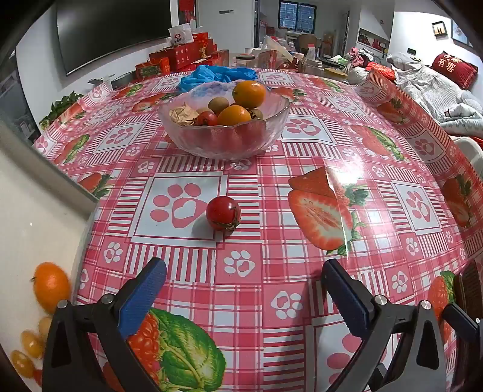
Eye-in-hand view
If a photographer sorted just the small red tomato at (223, 211) and the orange at (249, 93) into near and far layers, would the small red tomato at (223, 211) go in the foreground or the background?
Answer: the foreground
In top-left-origin pixel coordinates, would checking whether the y of the orange at (249, 93) is below the y of the small red tomato at (223, 211) numerically return true?
Answer: yes
Starting at the camera, which would the arm touch after the shorter straight move, the orange at (249, 93) or the small red tomato at (223, 211)?
Answer: the small red tomato
